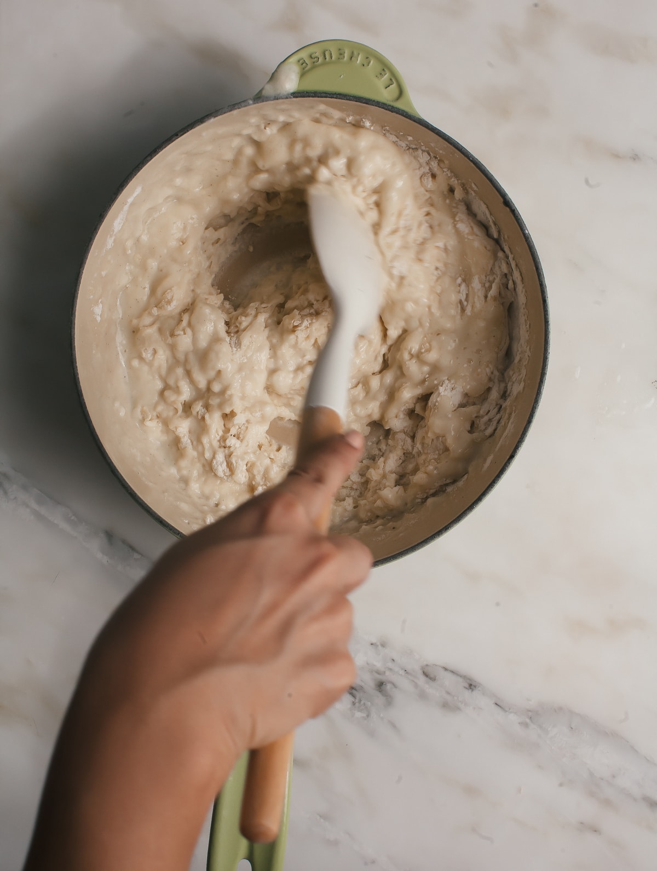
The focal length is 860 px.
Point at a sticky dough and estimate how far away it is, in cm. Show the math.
Location: (289, 323)
Edges: (129, 306), (505, 337)
Size in the image = sqrt((505 - 129)^2 + (337 - 306)^2) = 377 px
True size: about 20.9 cm
Depth = focal length * true size / size in the image = 860 * 20.9 / 377 = 47.7 cm
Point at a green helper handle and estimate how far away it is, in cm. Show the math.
Location: (340, 74)
Edges: (277, 67), (404, 82)
Size in the image = sqrt((404 - 277)^2 + (82 - 67)^2) = 128 px
True size: about 6.1 cm
Depth = focal length * true size / size in the image = 860 * 6.1 / 128 = 41.0 cm
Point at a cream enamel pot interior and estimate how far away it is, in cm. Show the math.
Location: (523, 319)
Edges: (73, 322), (547, 319)
Size in the image = sqrt((547 - 73)^2 + (322 - 319)^2) = 474 px
True size: about 23.9 cm
Depth = focal length * true size / size in the image = 860 * 23.9 / 474 = 43.4 cm
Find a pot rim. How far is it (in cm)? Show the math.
Location: (450, 143)
Edges: (91, 237), (548, 349)
Size in the image = sqrt((548 - 91)^2 + (349 - 237)^2) = 471 px
True size: about 22.0 cm
Depth = focal length * true size / size in the image = 860 * 22.0 / 471 = 40.2 cm
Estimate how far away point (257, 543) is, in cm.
27.9
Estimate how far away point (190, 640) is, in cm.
26.7
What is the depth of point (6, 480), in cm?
46.8
